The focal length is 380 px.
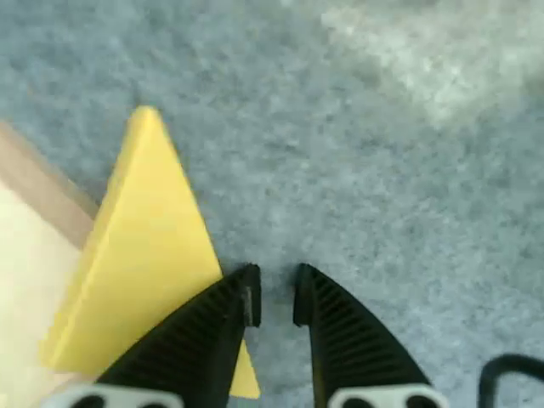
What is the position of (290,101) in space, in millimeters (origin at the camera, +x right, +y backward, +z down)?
(2, -107, -29)

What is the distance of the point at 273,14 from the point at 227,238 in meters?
0.06

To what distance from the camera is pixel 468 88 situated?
10.8cm

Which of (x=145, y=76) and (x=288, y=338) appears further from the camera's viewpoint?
(x=288, y=338)

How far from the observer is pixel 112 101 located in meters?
0.10

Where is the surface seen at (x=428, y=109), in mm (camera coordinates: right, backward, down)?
(41, -109, -27)

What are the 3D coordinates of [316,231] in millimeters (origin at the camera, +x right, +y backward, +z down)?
(11, -119, 8)

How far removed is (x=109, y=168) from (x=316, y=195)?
61 mm

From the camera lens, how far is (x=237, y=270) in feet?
0.38

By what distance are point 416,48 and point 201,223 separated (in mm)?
76

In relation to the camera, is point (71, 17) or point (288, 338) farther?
point (288, 338)

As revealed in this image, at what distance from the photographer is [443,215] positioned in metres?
0.12

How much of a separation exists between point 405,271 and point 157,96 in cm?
9.2

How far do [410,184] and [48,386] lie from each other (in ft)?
0.45

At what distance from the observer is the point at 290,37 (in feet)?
0.34

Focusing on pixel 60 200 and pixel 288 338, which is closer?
pixel 60 200

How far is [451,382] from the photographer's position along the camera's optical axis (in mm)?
138

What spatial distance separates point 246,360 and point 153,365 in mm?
51

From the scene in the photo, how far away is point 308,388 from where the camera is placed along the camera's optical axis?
0.449ft

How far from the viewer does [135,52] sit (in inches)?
4.00

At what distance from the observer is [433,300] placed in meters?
0.13
